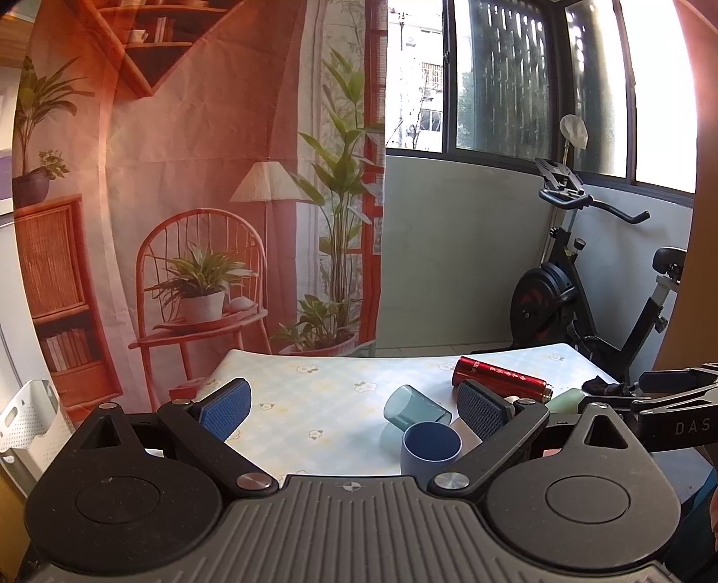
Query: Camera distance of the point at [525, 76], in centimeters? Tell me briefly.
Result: The distance from the camera to the point at [525, 76] is 144 centimeters.
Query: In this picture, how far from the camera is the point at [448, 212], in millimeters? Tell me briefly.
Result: The camera sees the point at [448, 212] at a depth of 1507 millimeters.
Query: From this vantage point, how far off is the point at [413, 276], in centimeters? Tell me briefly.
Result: The point at [413, 276] has a depth from the camera of 160 centimeters.
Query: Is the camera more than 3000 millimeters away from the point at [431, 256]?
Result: Nope
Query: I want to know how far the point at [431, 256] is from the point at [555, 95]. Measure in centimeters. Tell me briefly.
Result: The real-world distance between the point at [431, 256] and the point at [555, 95] is approximately 130 centimeters.
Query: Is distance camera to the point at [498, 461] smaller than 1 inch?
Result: Nope
